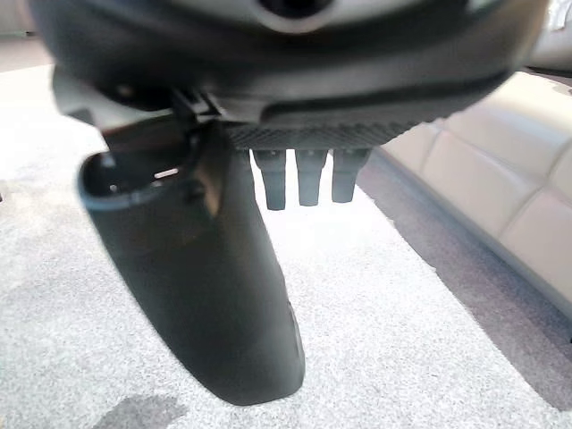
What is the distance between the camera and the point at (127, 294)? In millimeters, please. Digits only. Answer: 514
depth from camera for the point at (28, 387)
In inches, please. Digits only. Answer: 14.9
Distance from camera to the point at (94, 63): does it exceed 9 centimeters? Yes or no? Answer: no
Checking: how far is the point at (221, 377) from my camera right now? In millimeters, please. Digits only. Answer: 74
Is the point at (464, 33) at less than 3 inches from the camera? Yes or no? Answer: yes
